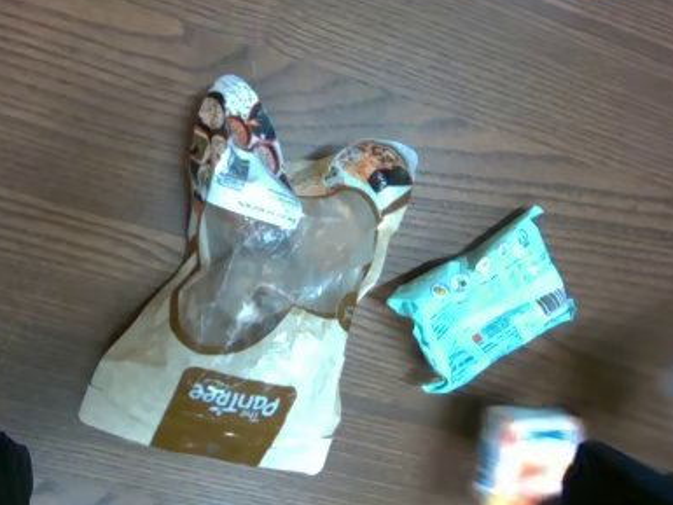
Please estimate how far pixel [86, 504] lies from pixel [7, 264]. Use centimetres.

15.2

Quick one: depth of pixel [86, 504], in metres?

0.330

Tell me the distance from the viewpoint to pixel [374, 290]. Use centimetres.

36.8

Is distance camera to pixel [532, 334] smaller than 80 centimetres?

yes

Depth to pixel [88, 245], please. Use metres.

0.322

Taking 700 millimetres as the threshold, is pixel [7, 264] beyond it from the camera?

no

